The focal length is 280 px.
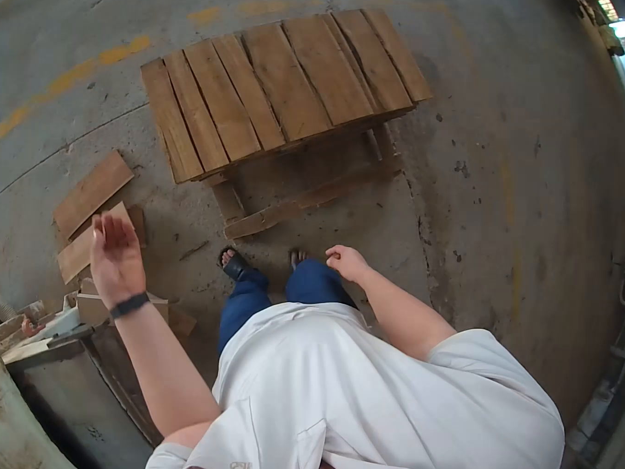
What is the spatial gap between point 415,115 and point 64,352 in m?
2.087

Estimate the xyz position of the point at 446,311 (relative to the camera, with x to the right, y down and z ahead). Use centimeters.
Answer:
(100.0, 53.7, 186.2)

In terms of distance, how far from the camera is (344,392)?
264 millimetres

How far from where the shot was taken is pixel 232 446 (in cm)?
21.1

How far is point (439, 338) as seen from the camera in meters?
0.411

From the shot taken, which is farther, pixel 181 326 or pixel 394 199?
pixel 394 199

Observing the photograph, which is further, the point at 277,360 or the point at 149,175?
the point at 149,175

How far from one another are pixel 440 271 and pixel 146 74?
1973mm

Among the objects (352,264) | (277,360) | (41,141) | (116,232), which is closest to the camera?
(277,360)

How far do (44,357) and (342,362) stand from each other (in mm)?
766

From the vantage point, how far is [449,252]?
1.794 meters

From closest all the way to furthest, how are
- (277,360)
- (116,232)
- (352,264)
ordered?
(277,360) < (116,232) < (352,264)

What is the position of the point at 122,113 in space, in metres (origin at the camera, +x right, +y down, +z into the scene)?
(-0.952, -0.661, 1.136)

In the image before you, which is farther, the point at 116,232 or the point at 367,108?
the point at 367,108

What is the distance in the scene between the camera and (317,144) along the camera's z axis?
1342mm

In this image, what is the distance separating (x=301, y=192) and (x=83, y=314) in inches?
47.93

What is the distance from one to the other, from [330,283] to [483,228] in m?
1.713

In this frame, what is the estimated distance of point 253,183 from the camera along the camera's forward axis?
134.9 centimetres

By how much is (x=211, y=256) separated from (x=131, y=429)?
91.9cm

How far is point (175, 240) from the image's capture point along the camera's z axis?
1.261 m

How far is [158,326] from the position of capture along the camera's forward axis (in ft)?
1.148

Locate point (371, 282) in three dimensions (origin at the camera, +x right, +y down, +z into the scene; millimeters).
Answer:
(126, 99, 588)

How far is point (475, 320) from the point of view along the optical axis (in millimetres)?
2001
